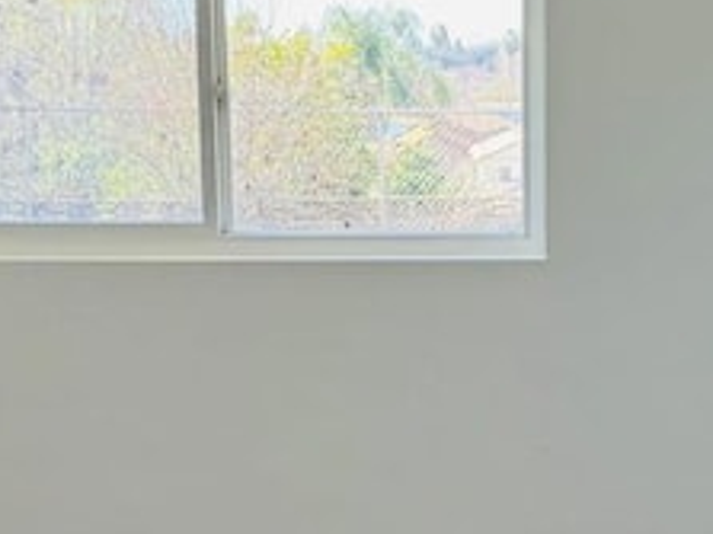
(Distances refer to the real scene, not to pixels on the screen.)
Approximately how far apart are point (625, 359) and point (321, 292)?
831mm

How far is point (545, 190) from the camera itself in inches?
132

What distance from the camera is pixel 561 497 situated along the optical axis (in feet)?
11.3

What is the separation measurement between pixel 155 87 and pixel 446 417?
3.85 feet

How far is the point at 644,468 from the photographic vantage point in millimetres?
3412

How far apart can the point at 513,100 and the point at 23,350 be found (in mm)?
1470

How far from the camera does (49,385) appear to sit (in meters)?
3.54

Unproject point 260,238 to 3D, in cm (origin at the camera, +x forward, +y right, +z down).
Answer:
(352, -25, -7)

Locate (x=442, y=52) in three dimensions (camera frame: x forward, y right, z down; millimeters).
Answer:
(3452, 234, -567)

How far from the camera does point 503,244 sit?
136 inches

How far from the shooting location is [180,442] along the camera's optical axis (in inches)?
139

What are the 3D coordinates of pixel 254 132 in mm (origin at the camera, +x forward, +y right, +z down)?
(3503, -268, -356)

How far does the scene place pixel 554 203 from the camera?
3.35 metres

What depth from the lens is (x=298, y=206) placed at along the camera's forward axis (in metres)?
3.53

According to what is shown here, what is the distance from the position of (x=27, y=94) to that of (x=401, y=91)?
3.29 ft

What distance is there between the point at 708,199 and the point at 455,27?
2.66 feet

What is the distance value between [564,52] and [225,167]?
37.5 inches

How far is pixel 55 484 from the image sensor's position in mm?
3575
